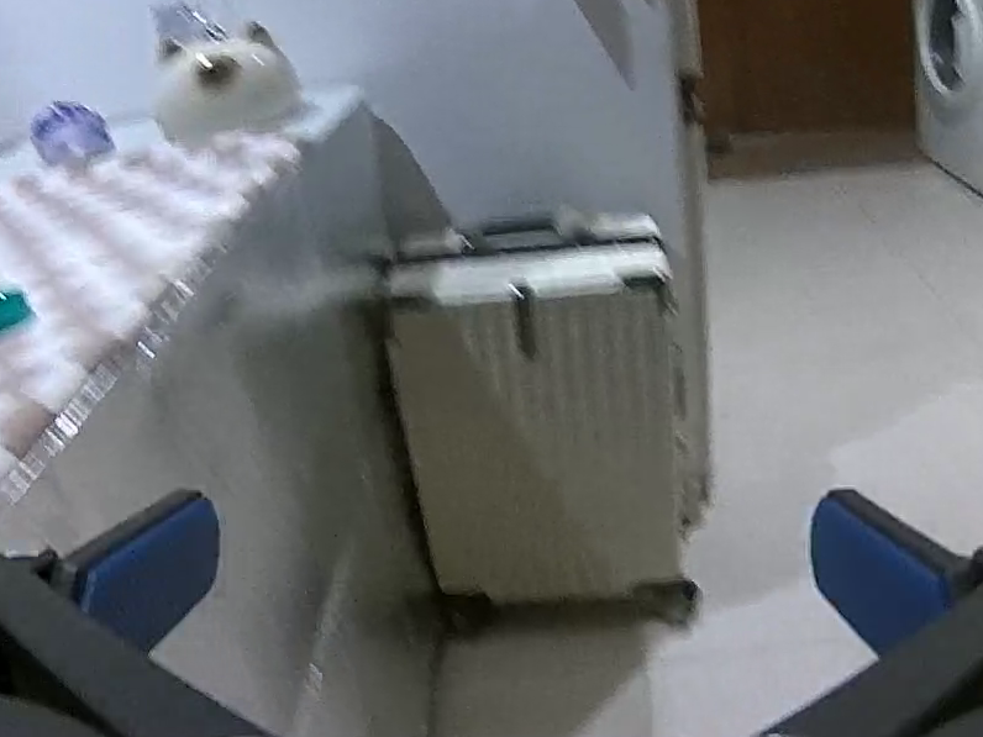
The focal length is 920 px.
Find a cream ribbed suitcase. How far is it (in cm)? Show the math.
Position in the image: (534, 352)
Edges: (407, 444), (679, 414)
Apparent size = sqrt((679 - 407)**2 + (444 - 414)**2) = 274 px
Real size ~ 34.0 cm
Depth = focal length * real size / apparent size = 920 * 34.0 / 274 = 114.2 cm
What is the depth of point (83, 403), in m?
0.433
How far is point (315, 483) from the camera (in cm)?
81.3
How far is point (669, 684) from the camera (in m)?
1.127
